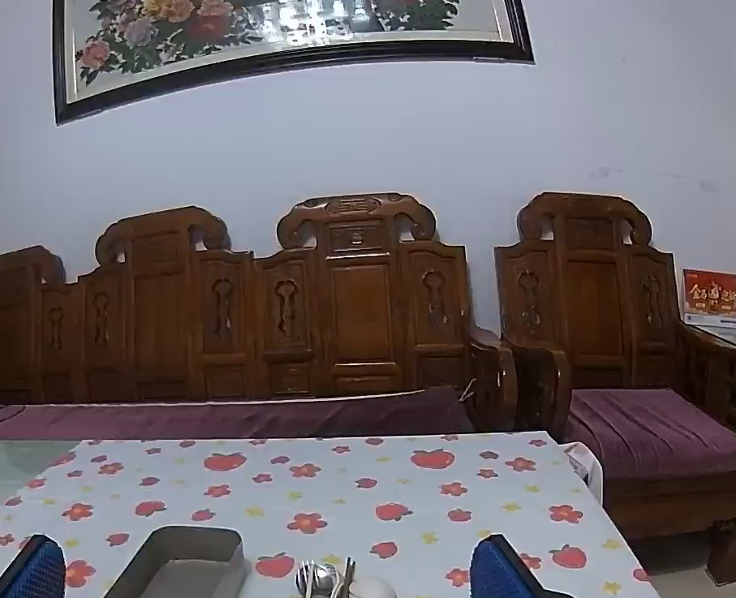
What depth would a depth sensor at the camera report for the spot at (9, 469)?
A. 0.50m B. 0.81m
-> B.
What depth would a depth sensor at the camera report for the spot at (535, 201)?
A. 1.64m B. 6.87m C. 3.36m D. 14.05m
-> A.
What depth would a depth sensor at the camera report for the spot at (339, 500)?
A. 0.72m B. 0.37m
-> A.
What depth would a depth sensor at the camera report for the spot at (140, 173)?
A. 1.70m B. 0.81m C. 0.38m D. 3.59m
-> A.
What depth would a depth sensor at the camera report for the spot at (131, 199)?
A. 1.71m B. 3.14m C. 0.94m
-> A.
